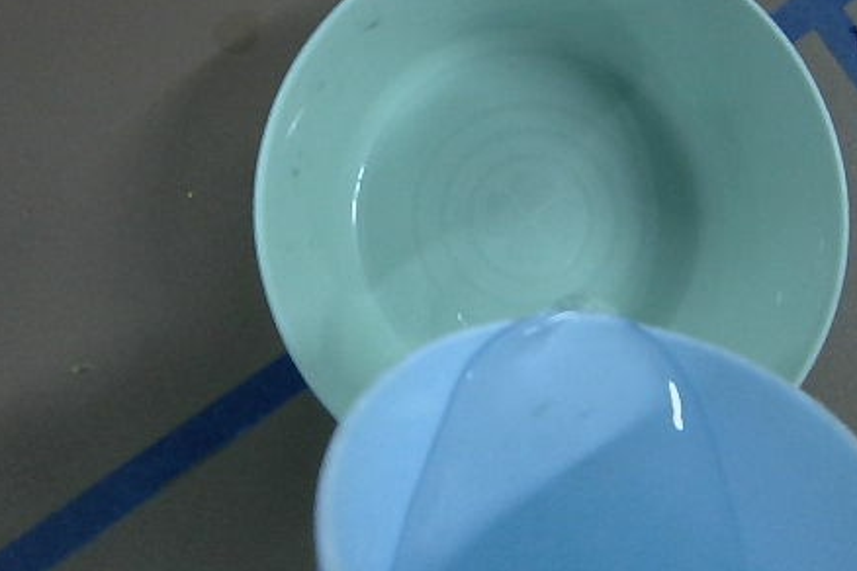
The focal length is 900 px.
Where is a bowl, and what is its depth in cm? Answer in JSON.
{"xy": [548, 116], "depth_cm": 22.5}
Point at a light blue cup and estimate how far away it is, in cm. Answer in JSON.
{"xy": [809, 548], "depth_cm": 14.0}
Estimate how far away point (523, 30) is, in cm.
21.7
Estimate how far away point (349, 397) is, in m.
0.181
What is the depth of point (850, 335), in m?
0.229
